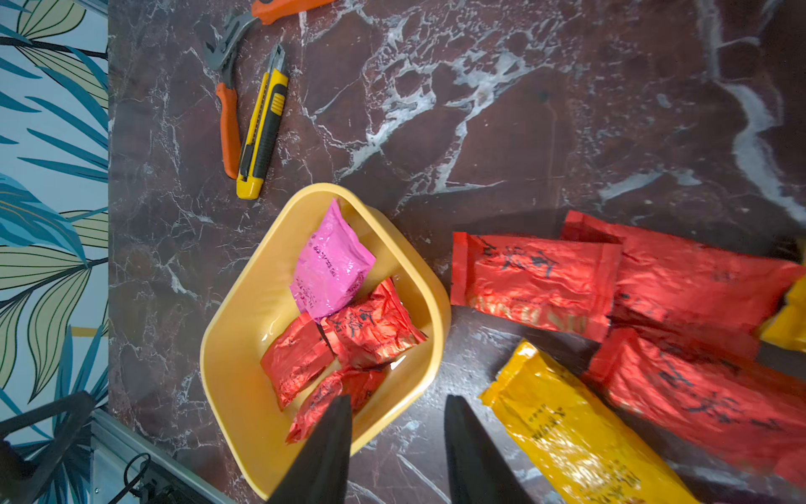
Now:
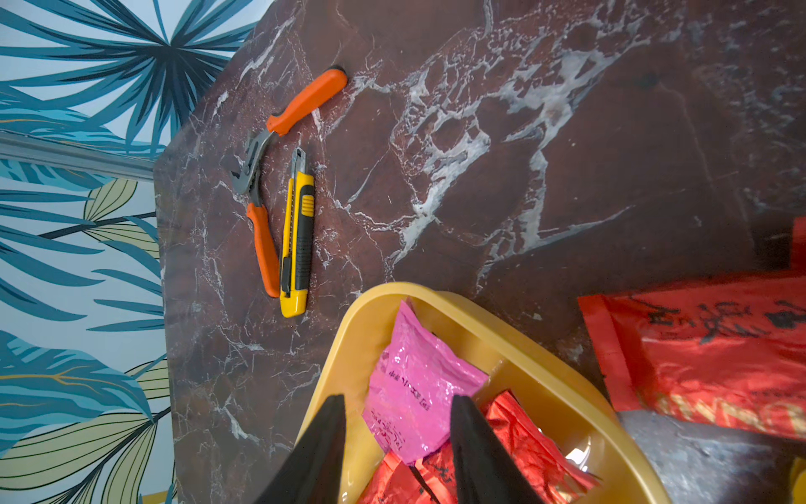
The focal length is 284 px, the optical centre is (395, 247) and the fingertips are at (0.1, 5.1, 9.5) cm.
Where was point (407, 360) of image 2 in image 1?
[327, 240]
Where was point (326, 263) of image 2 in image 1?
[284, 161]
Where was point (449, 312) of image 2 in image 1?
[365, 216]
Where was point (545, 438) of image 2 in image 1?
[404, 310]
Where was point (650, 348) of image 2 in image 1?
[477, 268]
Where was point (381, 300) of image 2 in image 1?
[318, 195]
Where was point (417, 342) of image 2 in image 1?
[337, 229]
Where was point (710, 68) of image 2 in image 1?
[576, 102]
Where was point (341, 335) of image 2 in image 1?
[283, 216]
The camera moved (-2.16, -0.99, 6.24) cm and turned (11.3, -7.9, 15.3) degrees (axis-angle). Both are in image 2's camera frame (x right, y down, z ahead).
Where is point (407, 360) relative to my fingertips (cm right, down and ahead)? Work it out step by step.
In image 1: (327, 240)
Lens distortion: small, but non-square pixels can throw off triangulation
Estimated depth ≈ 15.2 cm
Right of the camera ≈ 0.6 cm
Down from the camera ≈ 5.6 cm
Offset = (right, down, depth) - fingertips = (0.6, 5.6, 15.2) - (0.1, 5.1, 9.5) = (0.5, 0.5, 5.7) cm
Would closing now pinch that exact spot? no
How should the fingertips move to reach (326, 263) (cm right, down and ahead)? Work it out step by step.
In image 1: (284, 161)
Lens distortion: small, but non-square pixels can throw off triangulation
Estimated depth ≈ 27.9 cm
Right of the camera ≈ -6.8 cm
Down from the camera ≈ 1.4 cm
Offset = (right, down, depth) - fingertips = (-6.8, 1.4, 27.9) - (0.1, 5.1, 9.5) = (-6.9, -3.7, 18.4) cm
Would closing now pinch that exact spot? no
